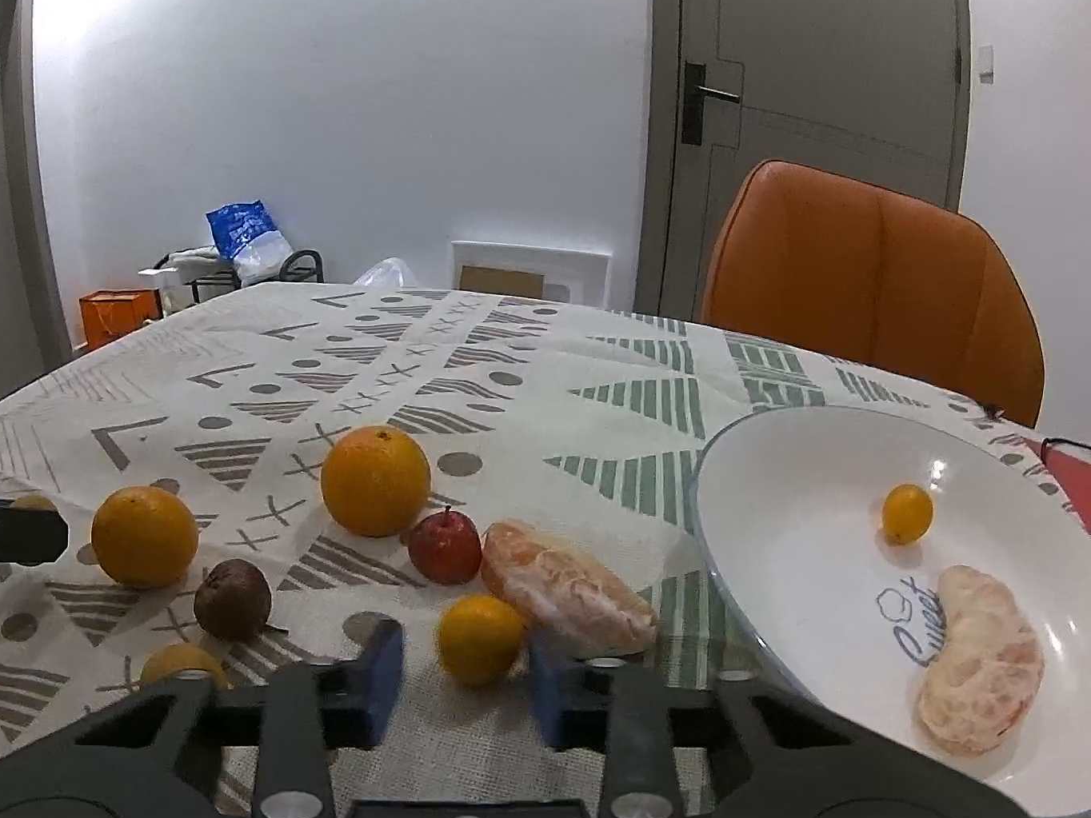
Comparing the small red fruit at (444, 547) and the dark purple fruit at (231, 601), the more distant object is the small red fruit.
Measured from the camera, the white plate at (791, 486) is 21 centimetres away.
